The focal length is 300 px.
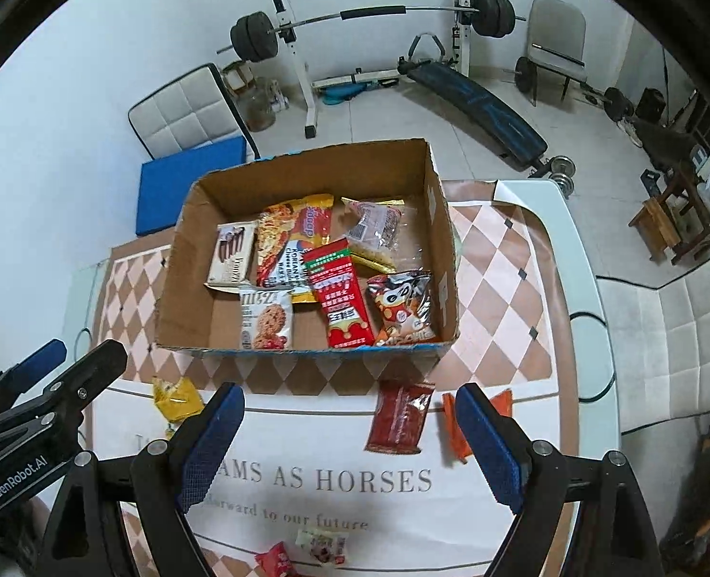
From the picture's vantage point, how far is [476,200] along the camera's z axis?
39.5 centimetres

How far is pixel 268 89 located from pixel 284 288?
197.8 cm

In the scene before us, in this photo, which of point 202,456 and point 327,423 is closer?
point 202,456

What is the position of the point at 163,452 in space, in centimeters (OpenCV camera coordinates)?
(-5.6, 4.7, 6.3)

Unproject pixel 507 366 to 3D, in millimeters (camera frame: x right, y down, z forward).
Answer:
(181, 90, 308)

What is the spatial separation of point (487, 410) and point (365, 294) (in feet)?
0.853

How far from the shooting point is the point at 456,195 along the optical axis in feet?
1.324

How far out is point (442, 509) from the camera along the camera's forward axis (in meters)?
0.256

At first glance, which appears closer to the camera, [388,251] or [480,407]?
[480,407]

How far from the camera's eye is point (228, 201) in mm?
407

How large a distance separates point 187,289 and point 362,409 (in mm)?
267

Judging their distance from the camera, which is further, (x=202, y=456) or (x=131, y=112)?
(x=131, y=112)

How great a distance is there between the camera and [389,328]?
0.304 meters

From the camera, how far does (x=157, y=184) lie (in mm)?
831

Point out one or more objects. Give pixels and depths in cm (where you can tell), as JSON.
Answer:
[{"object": "orange packet", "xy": [455, 425]}, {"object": "open cardboard box", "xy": [188, 248], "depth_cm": 35.2}, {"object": "yellow packet", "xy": [177, 397], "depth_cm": 34.1}, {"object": "cookie packet", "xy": [265, 320], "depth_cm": 33.7}, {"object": "dark red packet", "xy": [401, 419], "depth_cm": 29.9}]

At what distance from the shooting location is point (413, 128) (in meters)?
1.515

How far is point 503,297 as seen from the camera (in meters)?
0.340

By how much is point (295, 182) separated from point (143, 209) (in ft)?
2.650
